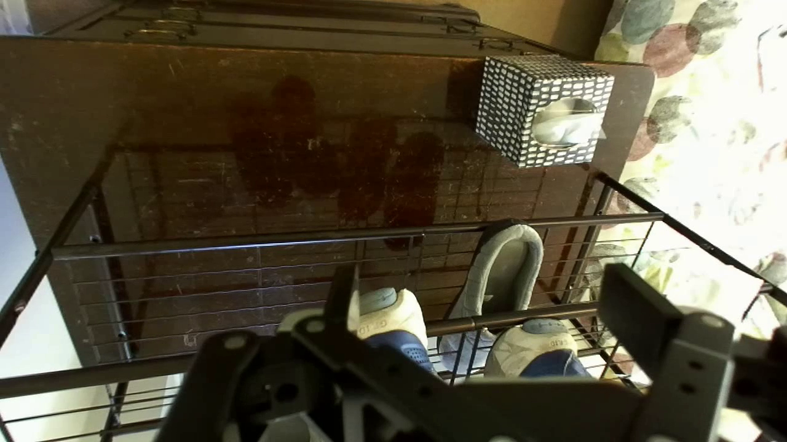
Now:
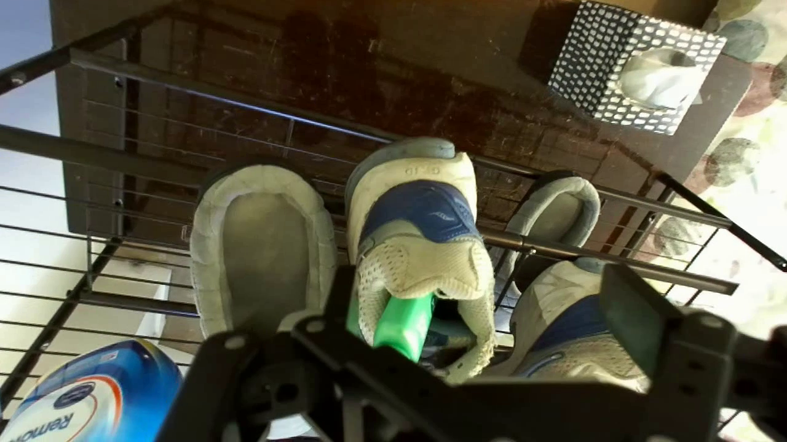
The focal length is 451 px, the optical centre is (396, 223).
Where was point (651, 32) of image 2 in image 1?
[547, 91]
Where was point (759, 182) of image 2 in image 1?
[698, 130]
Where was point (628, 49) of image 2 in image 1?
[532, 108]
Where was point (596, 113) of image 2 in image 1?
[520, 163]
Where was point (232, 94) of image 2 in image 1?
[200, 243]
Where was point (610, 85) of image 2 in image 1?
[525, 139]
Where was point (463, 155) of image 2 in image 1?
[403, 293]
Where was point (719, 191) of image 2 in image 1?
[664, 147]
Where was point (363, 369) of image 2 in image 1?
on the gripper
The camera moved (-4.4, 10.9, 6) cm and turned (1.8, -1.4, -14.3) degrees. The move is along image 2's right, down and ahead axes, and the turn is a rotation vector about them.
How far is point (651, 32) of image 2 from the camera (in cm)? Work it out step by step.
In image 1: (547, 91)
Lens distortion: small
Without the rotation = (547, 91) rotated by (-1.8, 1.4, 14.3) degrees = (584, 148)
Disparity in y = 148 - 32 = 116 px
Pixels from centre = 148 - 223 = -75 px
Depth = (focal length × move down - pixels from centre × move ahead) / disparity = (451 × 10.9 - (-75) × 6) / 116 = (4915.9 - (-450)) / 116 = 5365.9 / 116 = 46.3 cm
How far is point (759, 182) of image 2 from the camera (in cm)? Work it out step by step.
In image 1: (698, 130)
Lens distortion: small
Without the rotation = (698, 130) rotated by (-1.8, 1.4, 14.3) degrees = (725, 223)
Disparity in y = 223 - 182 = 41 px
Pixels from centre = 223 - 223 = 0 px
Depth = (focal length × move down - pixels from centre × move ahead) / disparity = (451 × 10.9 - 0 × 6) / 41 = (4915.9 - 0) / 41 = 4915.9 / 41 = 119.9 cm
